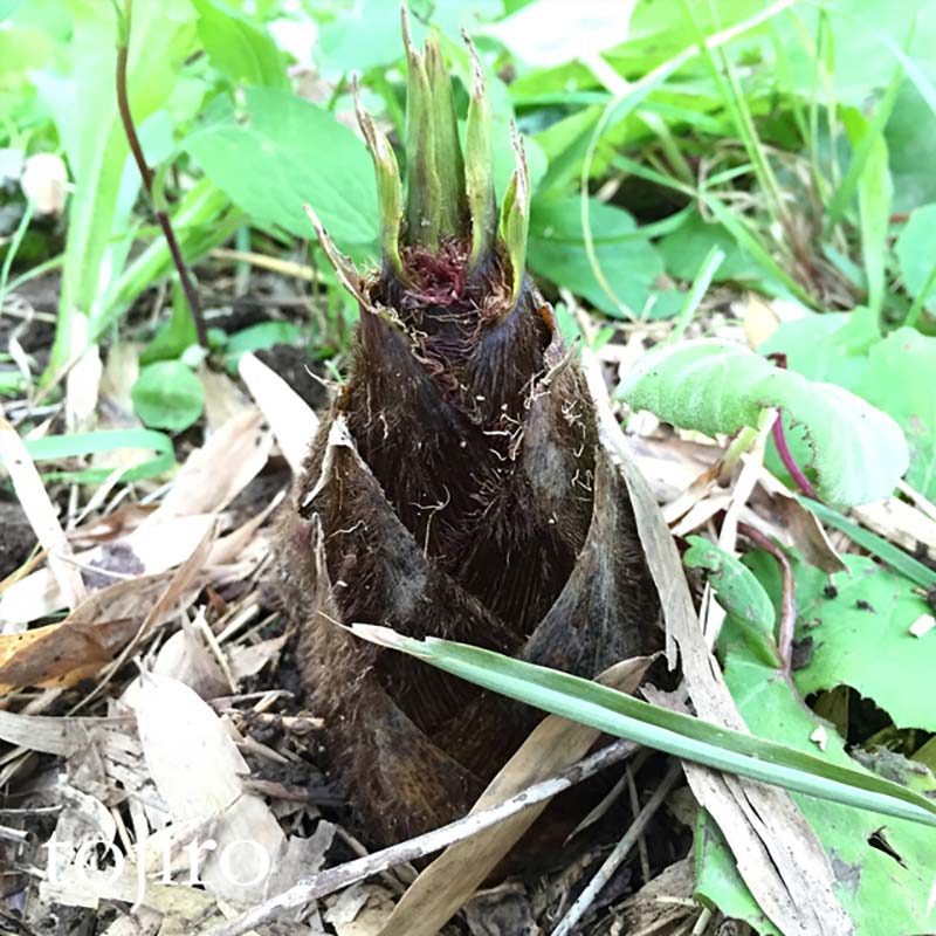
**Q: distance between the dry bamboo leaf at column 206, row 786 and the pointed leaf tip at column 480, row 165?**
203 mm

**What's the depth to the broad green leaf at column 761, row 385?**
377 mm

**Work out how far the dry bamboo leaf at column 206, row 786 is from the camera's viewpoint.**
427 mm

